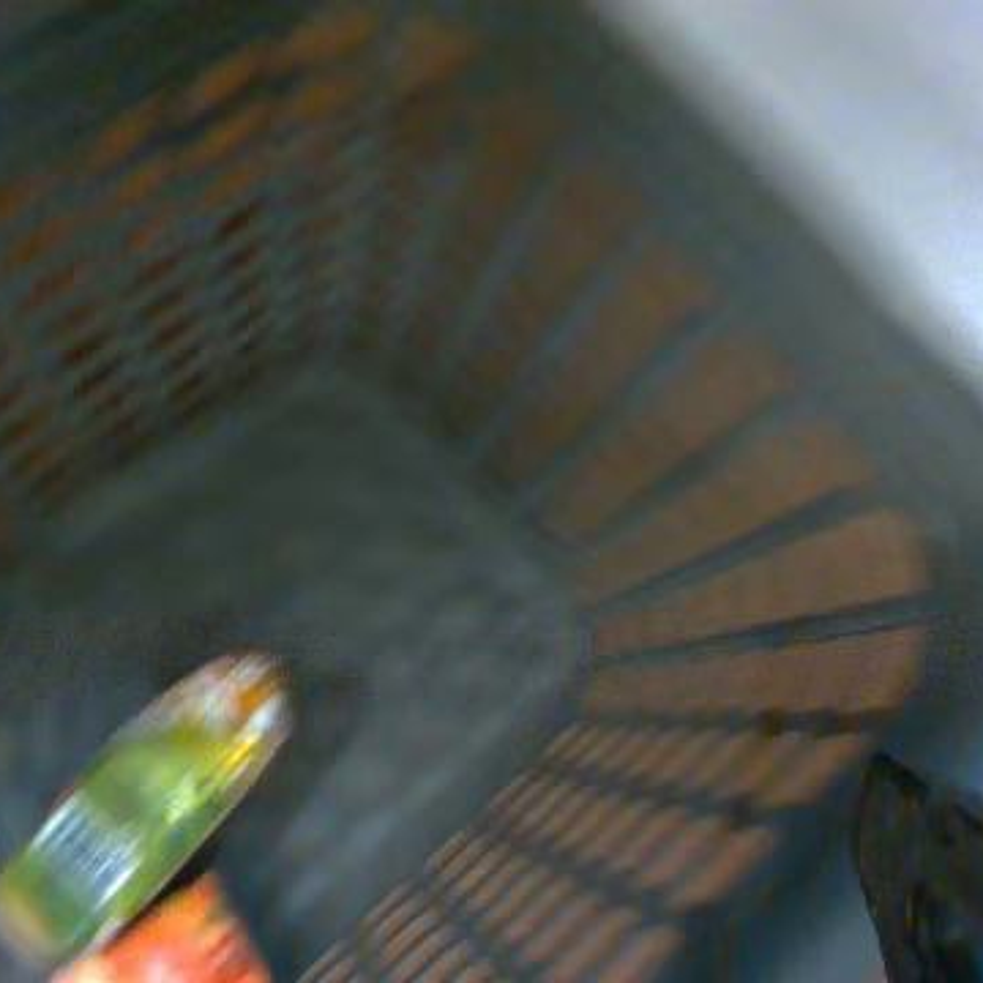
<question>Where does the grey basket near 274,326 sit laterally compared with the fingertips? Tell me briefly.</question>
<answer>About 2.8 inches left.</answer>
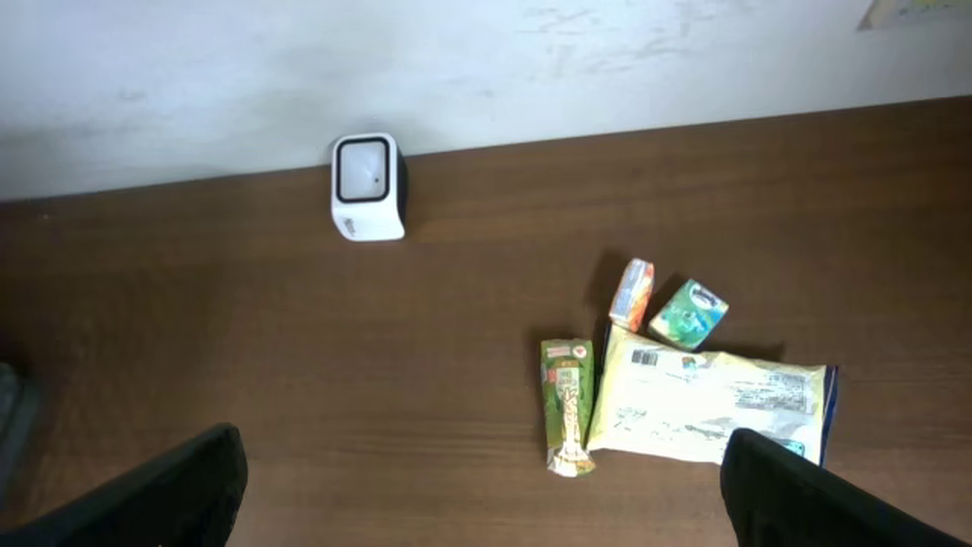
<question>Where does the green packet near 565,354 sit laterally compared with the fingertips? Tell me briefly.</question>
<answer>About 3.4 inches right.</answer>
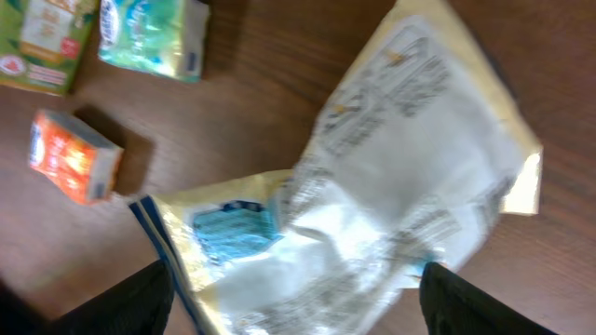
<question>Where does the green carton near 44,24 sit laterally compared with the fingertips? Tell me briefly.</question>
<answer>About 7.5 inches left.</answer>
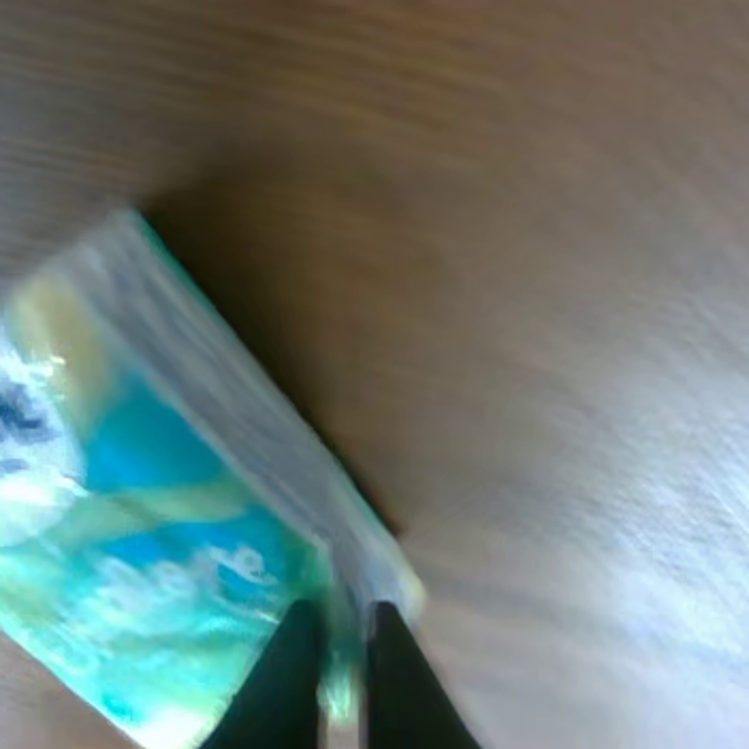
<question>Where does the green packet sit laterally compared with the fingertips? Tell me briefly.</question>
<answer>About 1.3 inches left.</answer>
